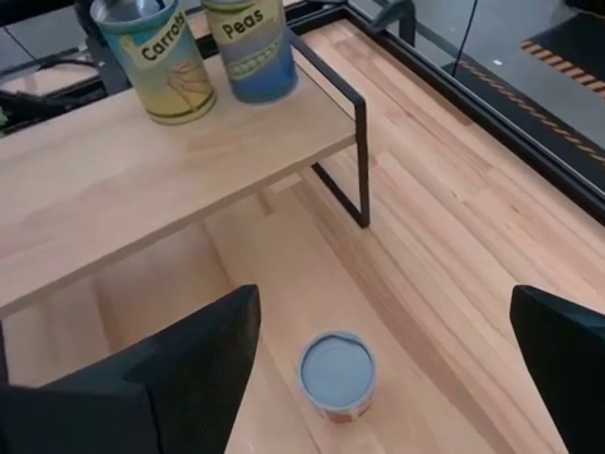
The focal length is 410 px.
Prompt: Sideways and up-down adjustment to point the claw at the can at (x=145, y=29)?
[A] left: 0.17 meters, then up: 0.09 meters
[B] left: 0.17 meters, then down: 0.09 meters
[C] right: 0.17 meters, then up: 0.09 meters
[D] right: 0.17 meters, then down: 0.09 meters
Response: A

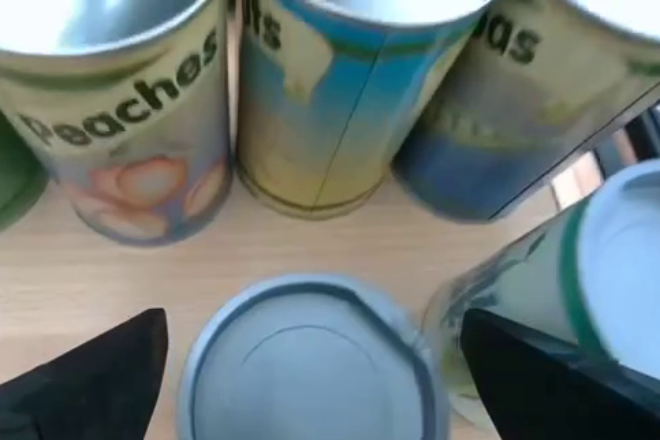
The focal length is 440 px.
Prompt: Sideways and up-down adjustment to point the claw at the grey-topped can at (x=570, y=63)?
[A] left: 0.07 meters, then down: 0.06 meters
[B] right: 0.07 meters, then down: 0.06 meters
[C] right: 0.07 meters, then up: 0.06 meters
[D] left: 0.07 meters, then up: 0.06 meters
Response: C

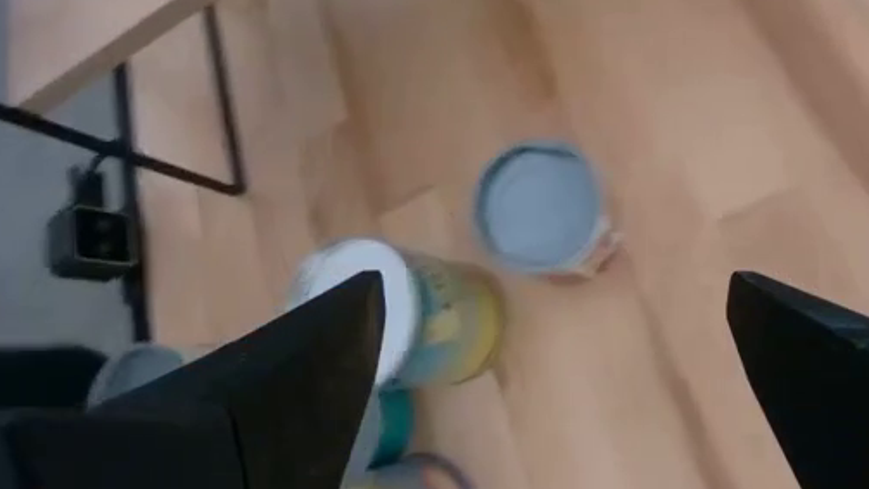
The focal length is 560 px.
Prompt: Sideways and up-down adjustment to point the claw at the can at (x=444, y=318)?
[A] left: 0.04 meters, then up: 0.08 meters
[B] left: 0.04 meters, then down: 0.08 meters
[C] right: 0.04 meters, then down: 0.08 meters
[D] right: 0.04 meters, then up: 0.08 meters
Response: B

